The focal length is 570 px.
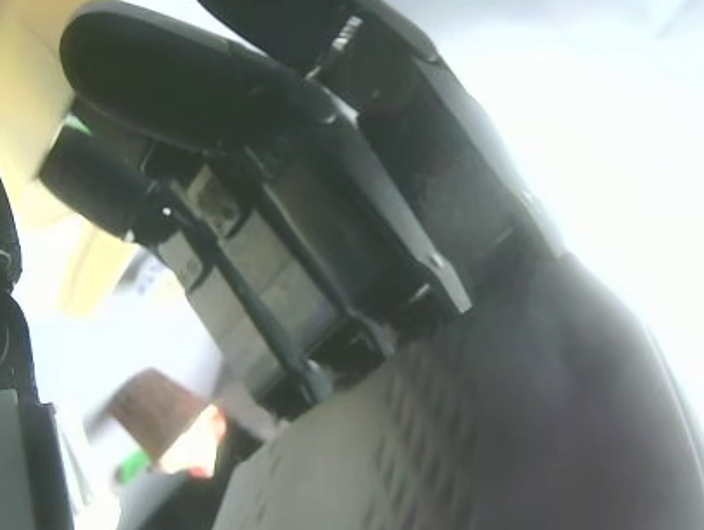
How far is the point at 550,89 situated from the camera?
23.9 centimetres

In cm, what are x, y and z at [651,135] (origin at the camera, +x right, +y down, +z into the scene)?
(11.6, -5.0, 22.3)

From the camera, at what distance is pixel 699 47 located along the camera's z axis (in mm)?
197

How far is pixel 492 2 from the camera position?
0.238m

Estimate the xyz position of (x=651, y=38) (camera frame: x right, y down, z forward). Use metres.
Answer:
(0.106, -0.080, 0.205)

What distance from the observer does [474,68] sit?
0.258 metres

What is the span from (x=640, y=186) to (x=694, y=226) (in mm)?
27

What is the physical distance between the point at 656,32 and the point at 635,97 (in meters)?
0.025

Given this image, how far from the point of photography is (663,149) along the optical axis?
22.3 centimetres

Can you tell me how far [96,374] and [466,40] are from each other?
11.09 inches

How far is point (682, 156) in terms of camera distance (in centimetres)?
22.0

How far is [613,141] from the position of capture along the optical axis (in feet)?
0.768

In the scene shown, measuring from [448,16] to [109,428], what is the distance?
363mm

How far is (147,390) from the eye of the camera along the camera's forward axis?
398mm

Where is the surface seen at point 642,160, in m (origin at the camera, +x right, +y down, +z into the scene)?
(0.117, -0.042, 0.231)

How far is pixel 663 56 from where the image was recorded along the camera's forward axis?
0.205 m
